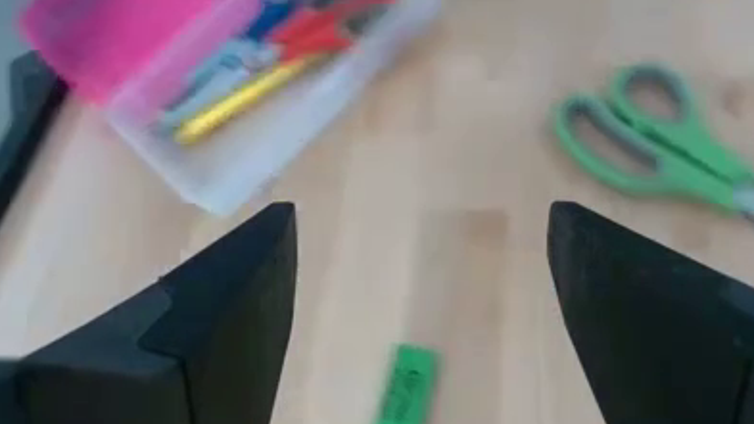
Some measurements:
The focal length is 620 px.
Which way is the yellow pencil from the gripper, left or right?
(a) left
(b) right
a
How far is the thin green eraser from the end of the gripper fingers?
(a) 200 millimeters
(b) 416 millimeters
a
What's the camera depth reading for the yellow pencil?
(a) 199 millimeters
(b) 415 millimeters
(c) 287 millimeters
b
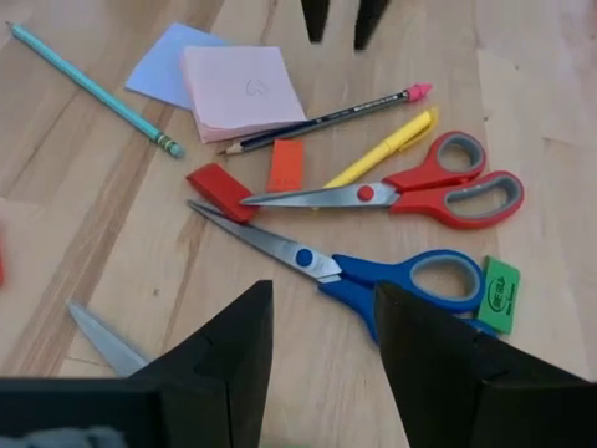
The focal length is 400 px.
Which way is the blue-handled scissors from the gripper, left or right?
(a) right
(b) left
a
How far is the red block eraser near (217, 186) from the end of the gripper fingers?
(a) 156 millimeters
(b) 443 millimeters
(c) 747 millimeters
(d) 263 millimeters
a
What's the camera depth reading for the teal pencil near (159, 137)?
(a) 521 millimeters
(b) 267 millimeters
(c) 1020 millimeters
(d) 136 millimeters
b
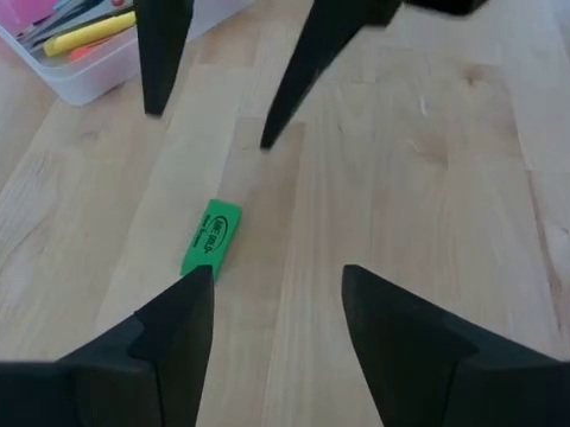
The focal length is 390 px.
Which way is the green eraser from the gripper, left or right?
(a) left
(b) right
a
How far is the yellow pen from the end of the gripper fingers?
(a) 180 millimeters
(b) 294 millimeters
b
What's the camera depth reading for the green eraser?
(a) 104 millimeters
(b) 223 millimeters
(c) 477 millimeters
b
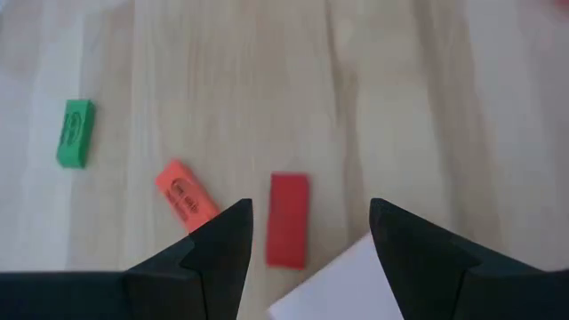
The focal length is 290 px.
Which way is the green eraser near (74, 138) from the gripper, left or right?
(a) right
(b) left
b
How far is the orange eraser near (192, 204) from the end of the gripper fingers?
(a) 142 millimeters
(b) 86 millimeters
b
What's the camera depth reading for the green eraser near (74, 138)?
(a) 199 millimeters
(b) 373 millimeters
a
